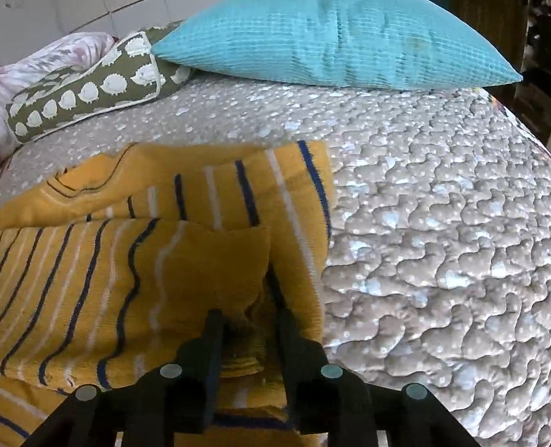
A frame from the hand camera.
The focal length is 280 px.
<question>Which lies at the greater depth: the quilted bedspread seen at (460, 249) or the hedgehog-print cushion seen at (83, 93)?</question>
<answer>hedgehog-print cushion</answer>
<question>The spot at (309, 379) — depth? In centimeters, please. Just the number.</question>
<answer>7.3</answer>
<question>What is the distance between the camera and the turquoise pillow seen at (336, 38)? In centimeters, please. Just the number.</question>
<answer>25.1</answer>
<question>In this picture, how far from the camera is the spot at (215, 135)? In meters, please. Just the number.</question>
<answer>0.273</answer>
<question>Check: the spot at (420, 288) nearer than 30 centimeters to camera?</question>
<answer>yes</answer>
